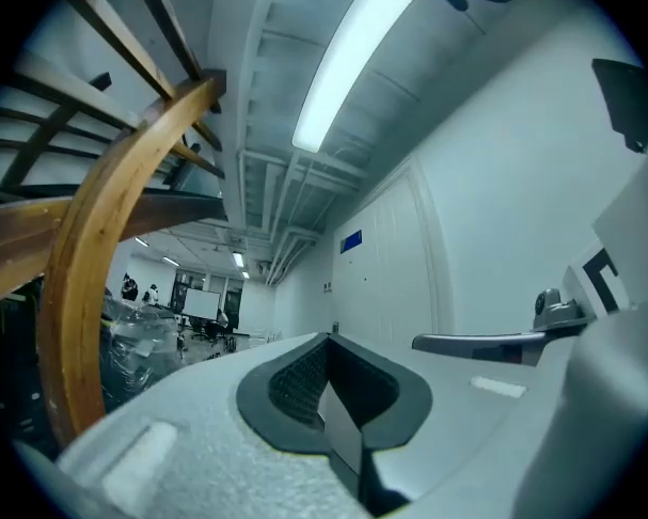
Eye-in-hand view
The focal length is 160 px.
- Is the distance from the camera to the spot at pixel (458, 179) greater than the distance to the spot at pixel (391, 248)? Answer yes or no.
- No
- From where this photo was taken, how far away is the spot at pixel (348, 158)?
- 49.1 inches
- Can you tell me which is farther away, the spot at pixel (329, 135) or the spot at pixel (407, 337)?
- The spot at pixel (329, 135)
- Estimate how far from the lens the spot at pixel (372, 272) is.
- 37.3 inches
